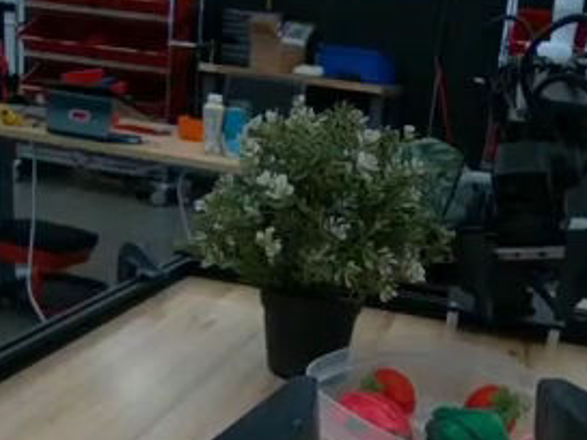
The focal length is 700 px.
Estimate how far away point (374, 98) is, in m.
4.419
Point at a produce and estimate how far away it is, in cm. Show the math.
Location: (469, 432)
Edges: (426, 431), (506, 431)
Size in pixels = 506 - 426 = 80 px
Physical size ≈ 5.0 cm
Distance = focal length * physical size / size in pixels = 700 * 5.0 / 80 = 43.8 cm
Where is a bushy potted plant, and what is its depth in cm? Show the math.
Location: (324, 227)
Edges: (236, 272), (419, 158)
Size in pixels = sqrt((419 - 236)^2 + (272 - 158)^2) = 216 px
Physical size ≈ 16.6 cm
Distance = focal length * physical size / size in pixels = 700 * 16.6 / 216 = 53.8 cm
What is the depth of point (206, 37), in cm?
474.8
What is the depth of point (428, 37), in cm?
449.3
